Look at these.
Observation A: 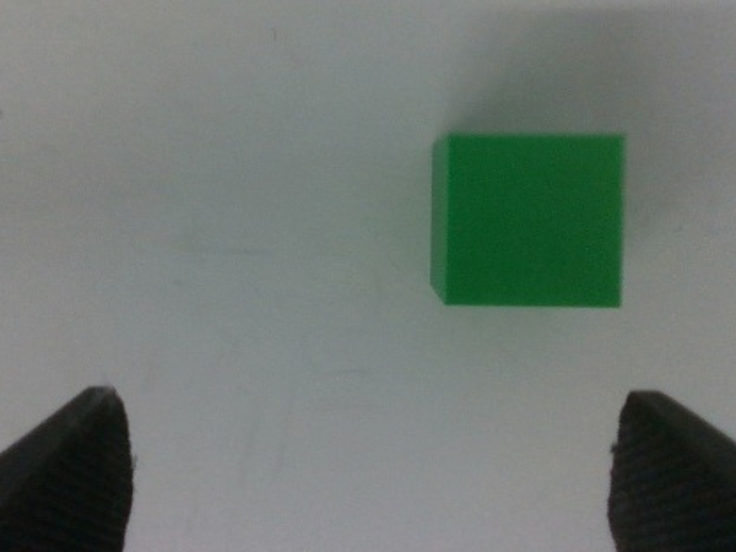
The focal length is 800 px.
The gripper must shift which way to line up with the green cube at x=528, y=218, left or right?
right

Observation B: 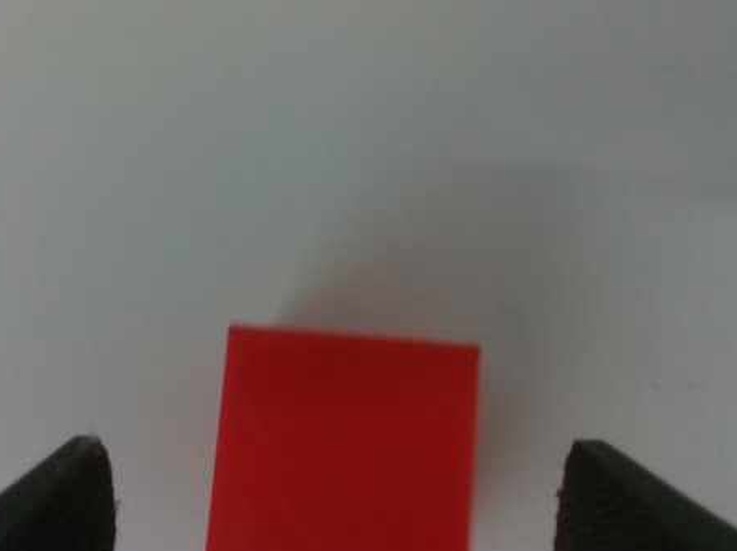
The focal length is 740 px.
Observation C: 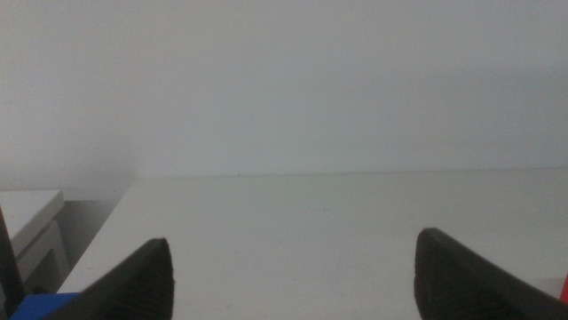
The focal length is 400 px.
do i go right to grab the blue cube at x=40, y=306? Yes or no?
no

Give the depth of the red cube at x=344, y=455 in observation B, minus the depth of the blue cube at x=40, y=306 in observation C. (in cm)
-17.0 cm

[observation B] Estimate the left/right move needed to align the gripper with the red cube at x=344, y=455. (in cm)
right 0.3 cm

